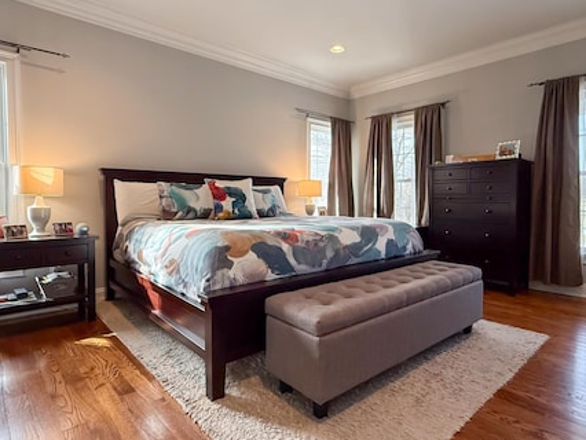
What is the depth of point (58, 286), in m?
2.891
